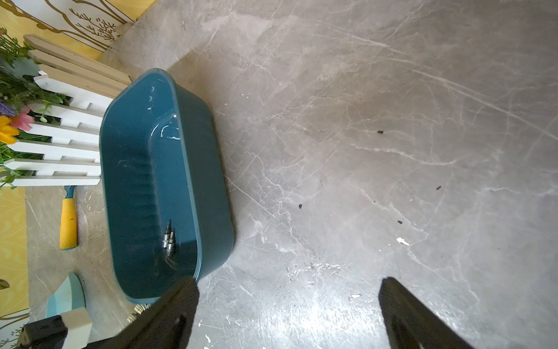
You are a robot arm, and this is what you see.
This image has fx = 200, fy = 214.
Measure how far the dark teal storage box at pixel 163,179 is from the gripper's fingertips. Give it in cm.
29.2
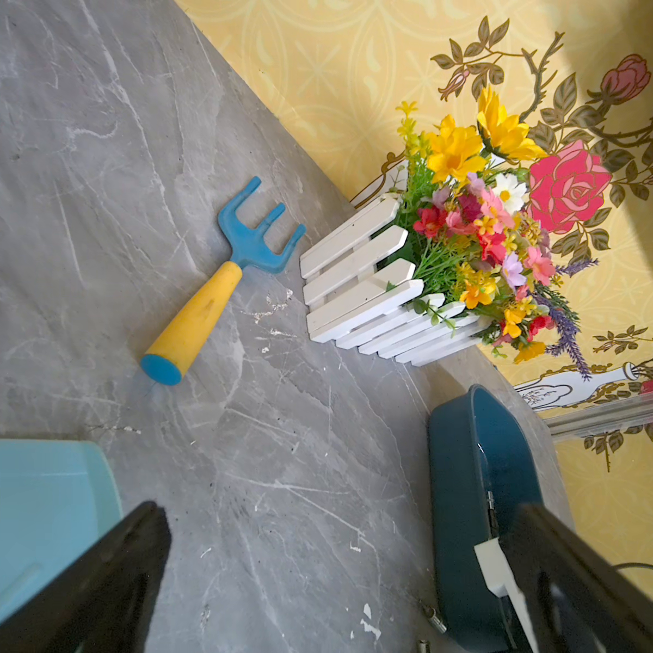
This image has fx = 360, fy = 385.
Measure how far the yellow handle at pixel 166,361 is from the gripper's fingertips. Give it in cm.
15.2
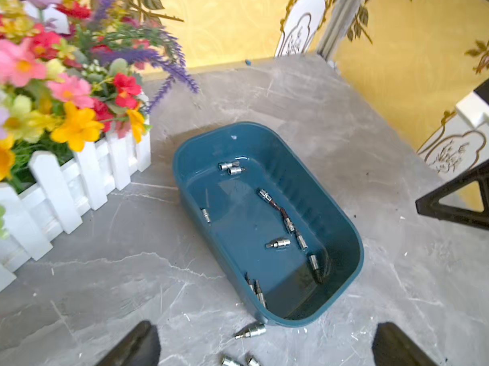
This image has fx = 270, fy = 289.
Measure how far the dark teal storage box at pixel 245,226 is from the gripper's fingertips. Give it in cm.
27.4
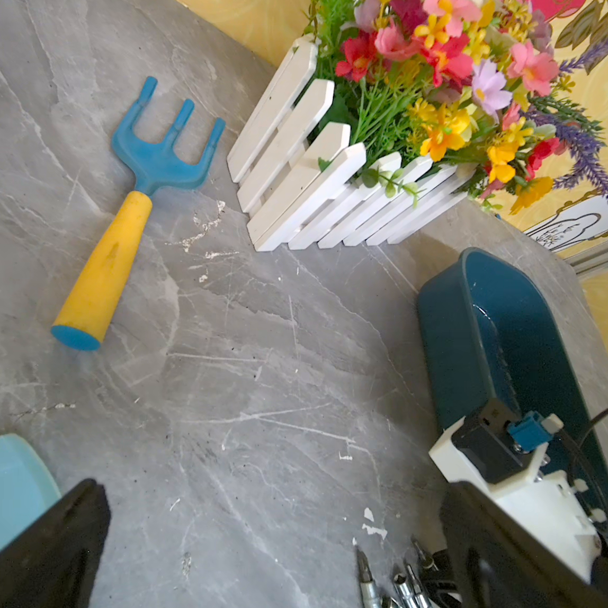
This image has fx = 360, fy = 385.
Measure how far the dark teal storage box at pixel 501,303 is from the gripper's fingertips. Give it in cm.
43.4
